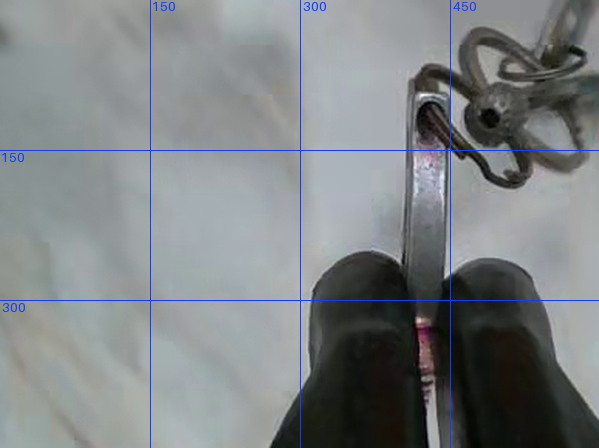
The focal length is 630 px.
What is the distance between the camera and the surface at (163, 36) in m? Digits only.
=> 0.960
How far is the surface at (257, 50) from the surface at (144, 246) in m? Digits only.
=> 0.342
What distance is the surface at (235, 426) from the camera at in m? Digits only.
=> 0.906
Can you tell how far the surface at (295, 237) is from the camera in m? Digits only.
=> 0.848
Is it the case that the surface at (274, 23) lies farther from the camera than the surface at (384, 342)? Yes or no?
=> yes
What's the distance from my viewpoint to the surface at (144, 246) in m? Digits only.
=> 0.990
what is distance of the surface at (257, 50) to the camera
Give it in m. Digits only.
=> 0.883
